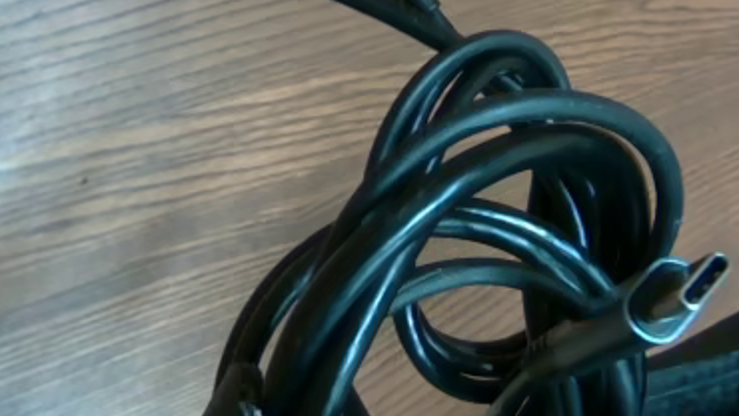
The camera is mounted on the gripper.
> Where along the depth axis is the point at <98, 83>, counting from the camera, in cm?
32.0 centimeters.
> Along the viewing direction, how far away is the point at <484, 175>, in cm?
10.4 centimeters.
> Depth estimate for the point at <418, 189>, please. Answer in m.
0.101 meters.
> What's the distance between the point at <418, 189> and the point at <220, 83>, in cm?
28.4 centimeters.
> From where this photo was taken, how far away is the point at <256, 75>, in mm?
374 millimeters.
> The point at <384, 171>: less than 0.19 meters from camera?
Yep.
